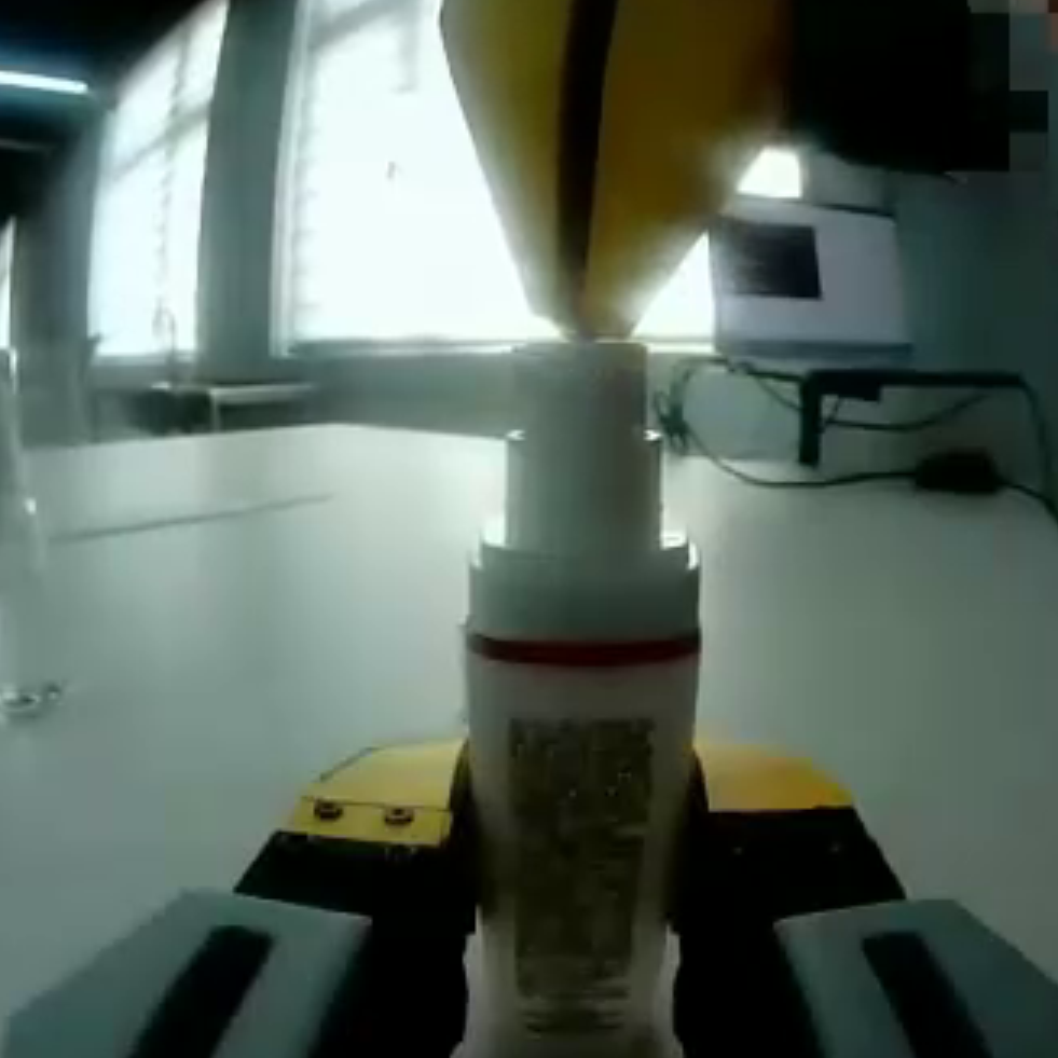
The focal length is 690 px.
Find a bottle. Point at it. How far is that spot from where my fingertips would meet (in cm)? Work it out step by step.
Where the fingertips would meet: pixel (535, 712), depth ≈ 12.4 cm
Bottle: pixel (580, 635), depth ≈ 7.4 cm
Forward = object depth - fingertip depth = 7.4 - 12.4 = -5.0 cm
Right of the fingertips ≈ 0.6 cm
Down from the fingertips ≈ -3.0 cm
Distance = sqrt(forward^2 + right^2 + down^2) = sqrt((-5.0)^2 + 0.6^2 + (-3.0)^2) = 5.9 cm
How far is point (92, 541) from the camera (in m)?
0.390
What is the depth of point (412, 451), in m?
0.886
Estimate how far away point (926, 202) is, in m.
0.991
